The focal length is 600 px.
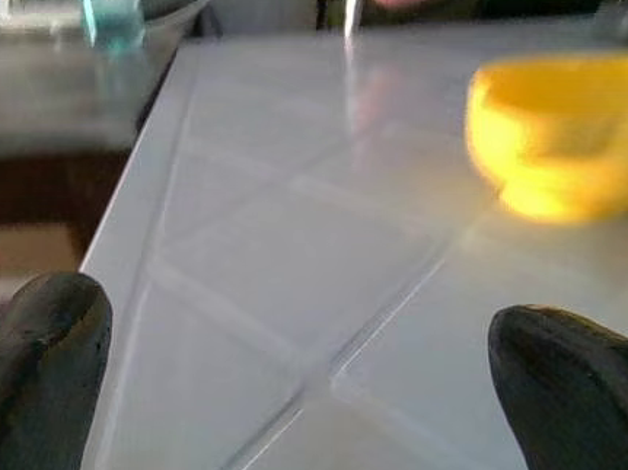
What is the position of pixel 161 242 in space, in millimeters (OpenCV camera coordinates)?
(-72, 4, 276)

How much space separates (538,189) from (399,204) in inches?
2.57

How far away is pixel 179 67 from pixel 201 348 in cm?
46.2

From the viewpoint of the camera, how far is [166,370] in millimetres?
194

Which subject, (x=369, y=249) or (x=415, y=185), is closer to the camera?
(x=369, y=249)

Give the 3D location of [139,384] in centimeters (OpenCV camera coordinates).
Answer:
(-5.7, 4.9, 18.7)

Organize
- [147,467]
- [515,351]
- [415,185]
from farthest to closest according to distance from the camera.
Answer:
[415,185]
[147,467]
[515,351]

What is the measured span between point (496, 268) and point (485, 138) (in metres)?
0.06

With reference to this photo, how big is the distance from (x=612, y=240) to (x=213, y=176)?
0.673 ft

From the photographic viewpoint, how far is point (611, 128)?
0.24 meters

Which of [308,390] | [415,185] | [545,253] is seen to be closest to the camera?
[308,390]

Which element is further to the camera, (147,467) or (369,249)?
(369,249)

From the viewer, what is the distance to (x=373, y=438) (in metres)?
0.17

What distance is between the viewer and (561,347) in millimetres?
85

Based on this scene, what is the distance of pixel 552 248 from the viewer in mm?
266

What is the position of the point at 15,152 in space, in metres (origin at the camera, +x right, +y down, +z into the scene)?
(-0.230, -0.064, 0.444)

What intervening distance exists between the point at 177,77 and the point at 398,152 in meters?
0.28

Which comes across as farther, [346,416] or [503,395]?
[346,416]

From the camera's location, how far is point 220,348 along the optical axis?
205mm

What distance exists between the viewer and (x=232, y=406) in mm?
179

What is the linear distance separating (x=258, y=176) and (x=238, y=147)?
0.05 meters

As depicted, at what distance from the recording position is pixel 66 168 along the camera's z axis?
45.9 cm

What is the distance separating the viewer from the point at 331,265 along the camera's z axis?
25.5cm
